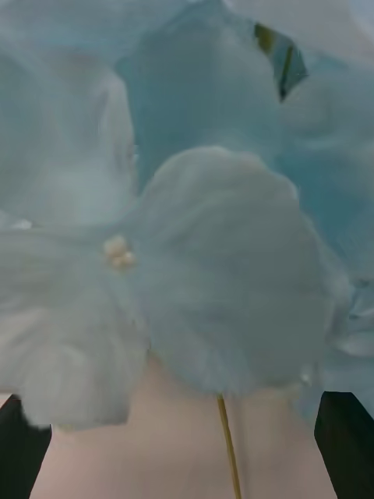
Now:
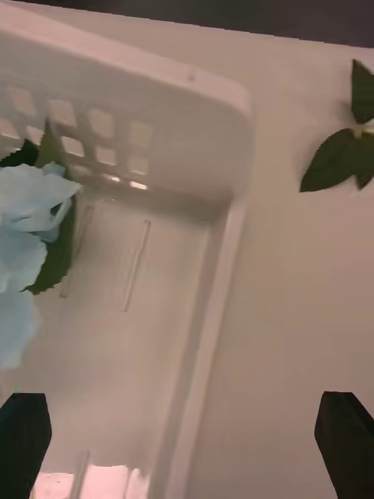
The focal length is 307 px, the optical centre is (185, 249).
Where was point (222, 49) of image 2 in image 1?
out of view
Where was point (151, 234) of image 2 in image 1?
out of view
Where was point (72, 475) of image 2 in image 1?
out of view
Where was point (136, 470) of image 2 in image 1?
out of view
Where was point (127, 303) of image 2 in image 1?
out of view
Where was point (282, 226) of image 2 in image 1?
out of view
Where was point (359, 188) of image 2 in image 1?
out of view
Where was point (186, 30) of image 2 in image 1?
out of view
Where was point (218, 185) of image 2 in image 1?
out of view
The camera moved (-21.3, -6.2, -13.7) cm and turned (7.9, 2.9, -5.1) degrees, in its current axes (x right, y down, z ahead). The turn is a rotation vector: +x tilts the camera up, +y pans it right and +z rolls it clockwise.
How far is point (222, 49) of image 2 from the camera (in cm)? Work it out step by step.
In image 1: out of view, so can't triangulate
Depth by eye ≈ 29.4 cm
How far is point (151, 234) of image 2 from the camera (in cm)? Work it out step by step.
In image 1: out of view, so can't triangulate
Depth by eye ≈ 25.9 cm
